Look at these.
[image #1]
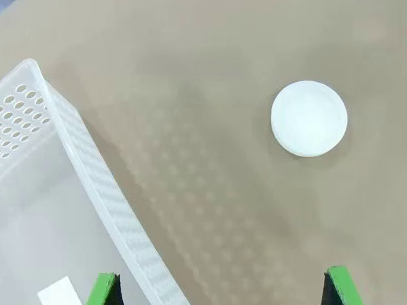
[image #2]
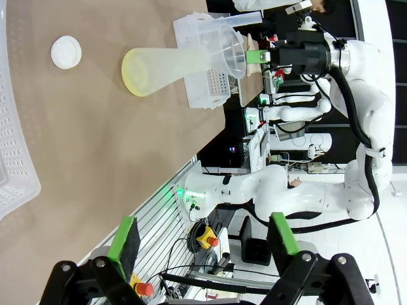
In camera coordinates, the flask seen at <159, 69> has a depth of 40.7 cm.
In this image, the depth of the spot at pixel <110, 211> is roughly 39.7 cm.
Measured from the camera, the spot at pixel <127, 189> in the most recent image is 44.4 cm away.
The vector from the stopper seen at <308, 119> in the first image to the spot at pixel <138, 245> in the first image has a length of 14.4 cm.
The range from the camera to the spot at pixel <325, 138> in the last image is 375.6 cm.
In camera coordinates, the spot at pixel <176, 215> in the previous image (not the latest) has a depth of 25.5 cm.
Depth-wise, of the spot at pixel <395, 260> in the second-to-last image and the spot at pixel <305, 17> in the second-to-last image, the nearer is the spot at pixel <395, 260> in the second-to-last image.
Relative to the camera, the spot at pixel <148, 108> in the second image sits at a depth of 51.3 cm.
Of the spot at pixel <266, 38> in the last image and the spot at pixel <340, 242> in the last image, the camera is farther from the spot at pixel <266, 38> in the last image.
